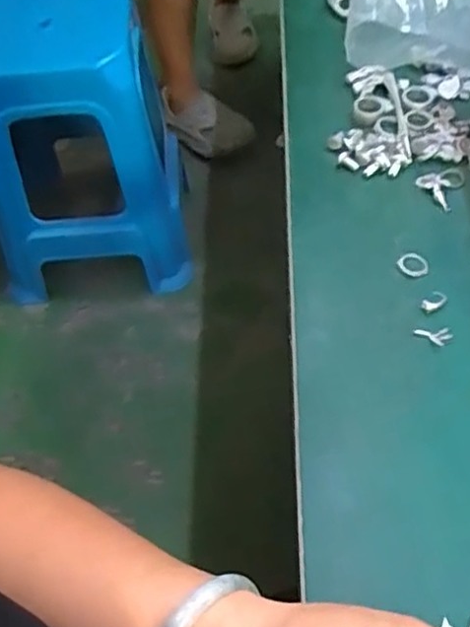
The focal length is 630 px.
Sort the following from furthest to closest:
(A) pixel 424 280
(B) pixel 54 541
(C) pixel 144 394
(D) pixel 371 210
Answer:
1. (C) pixel 144 394
2. (D) pixel 371 210
3. (A) pixel 424 280
4. (B) pixel 54 541

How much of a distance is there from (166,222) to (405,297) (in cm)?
94.5

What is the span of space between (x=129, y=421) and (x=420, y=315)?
0.875m

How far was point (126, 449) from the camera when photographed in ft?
3.910

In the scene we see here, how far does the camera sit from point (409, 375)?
1.302 feet

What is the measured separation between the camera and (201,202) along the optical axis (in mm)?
1587

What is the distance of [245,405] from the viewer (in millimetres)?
1165

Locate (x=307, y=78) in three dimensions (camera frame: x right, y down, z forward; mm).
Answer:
(64, -199, 608)

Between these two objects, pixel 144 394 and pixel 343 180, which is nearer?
pixel 343 180

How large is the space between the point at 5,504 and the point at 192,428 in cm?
87.9

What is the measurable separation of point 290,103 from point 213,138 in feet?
3.802

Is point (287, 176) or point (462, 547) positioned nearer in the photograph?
point (462, 547)

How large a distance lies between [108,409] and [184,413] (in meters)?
0.158

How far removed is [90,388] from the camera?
4.138 ft

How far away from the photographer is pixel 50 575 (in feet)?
0.898

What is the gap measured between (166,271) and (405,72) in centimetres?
87.4

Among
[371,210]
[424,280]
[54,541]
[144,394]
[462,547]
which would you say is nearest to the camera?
[54,541]

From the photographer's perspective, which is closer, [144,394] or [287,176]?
[287,176]

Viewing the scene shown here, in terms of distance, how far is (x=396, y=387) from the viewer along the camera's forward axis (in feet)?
1.283

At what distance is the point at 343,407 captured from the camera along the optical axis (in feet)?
1.262

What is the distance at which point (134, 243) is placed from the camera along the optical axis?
131.3 centimetres

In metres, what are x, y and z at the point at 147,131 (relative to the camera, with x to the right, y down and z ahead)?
(-0.166, -0.329, 1.285)

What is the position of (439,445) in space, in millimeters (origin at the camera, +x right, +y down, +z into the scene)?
(120, 78, 363)
